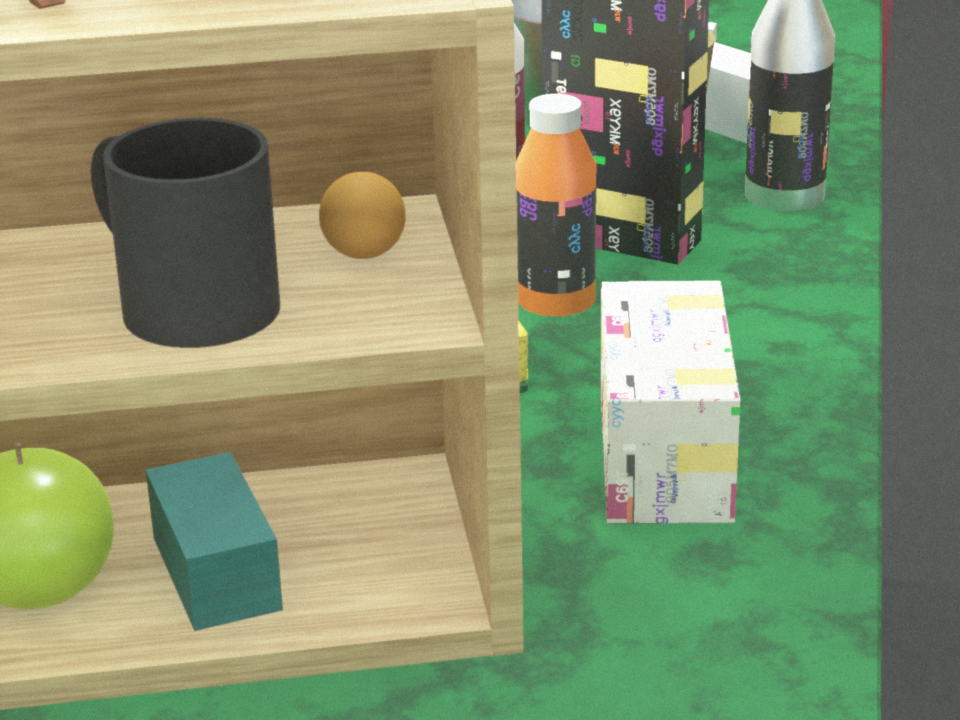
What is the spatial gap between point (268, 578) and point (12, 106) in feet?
0.818

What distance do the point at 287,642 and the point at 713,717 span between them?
196 mm

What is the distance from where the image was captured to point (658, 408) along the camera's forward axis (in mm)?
1018

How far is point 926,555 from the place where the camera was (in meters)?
2.123

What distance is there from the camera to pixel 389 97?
0.987 meters

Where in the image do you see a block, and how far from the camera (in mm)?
(214, 541), 947 mm

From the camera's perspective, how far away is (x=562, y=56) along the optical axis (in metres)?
1.277

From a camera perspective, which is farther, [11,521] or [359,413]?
[359,413]

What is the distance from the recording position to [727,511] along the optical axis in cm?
104.6

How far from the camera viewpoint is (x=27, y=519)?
93.2 centimetres

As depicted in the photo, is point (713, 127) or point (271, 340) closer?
point (271, 340)

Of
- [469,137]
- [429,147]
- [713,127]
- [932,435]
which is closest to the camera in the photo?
[469,137]

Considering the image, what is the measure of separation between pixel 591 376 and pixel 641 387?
0.160m

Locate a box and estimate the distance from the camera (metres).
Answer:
(668, 403), 1.016 metres

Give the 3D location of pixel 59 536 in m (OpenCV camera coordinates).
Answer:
(-0.190, 0.080, 0.936)

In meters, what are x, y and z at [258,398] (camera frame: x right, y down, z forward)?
(-0.113, 0.020, 1.054)

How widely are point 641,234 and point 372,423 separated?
0.306 metres

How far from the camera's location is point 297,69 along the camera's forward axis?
0.973m

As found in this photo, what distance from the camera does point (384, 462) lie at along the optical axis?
3.544 ft
